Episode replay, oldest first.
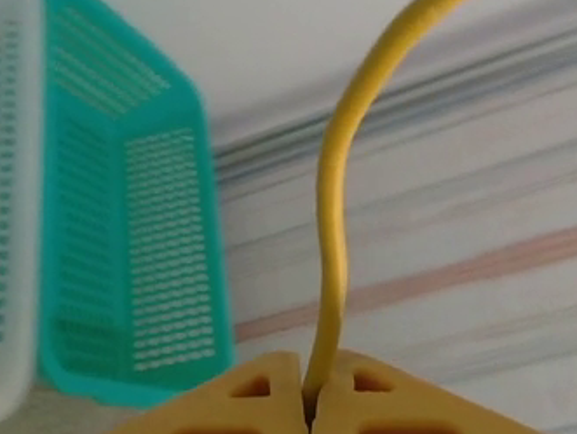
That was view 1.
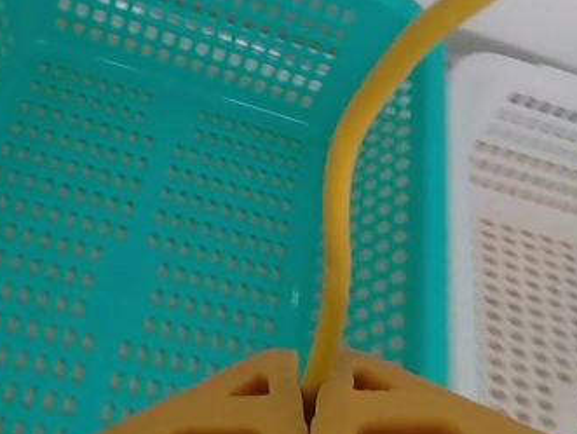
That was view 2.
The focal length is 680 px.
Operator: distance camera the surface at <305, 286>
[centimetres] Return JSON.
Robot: {"value_cm": 39.2}
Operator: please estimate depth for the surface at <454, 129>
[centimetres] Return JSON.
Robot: {"value_cm": 34.9}
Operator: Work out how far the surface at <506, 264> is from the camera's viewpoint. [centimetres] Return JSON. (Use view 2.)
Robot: {"value_cm": 44.9}
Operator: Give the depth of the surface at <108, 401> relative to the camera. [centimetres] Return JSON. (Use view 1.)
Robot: {"value_cm": 48.6}
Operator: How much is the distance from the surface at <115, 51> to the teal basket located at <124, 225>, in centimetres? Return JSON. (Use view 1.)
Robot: {"value_cm": 18.5}
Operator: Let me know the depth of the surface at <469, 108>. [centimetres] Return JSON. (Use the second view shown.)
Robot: {"value_cm": 39.0}
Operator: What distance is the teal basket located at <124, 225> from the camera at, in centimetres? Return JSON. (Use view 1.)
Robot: {"value_cm": 72.9}
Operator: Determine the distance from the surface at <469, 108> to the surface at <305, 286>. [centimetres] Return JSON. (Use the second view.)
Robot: {"value_cm": 13.9}
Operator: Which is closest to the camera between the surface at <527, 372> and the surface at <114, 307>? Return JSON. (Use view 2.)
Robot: {"value": "surface at <114, 307>"}
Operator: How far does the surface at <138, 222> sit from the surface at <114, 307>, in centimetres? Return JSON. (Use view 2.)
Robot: {"value_cm": 5.0}
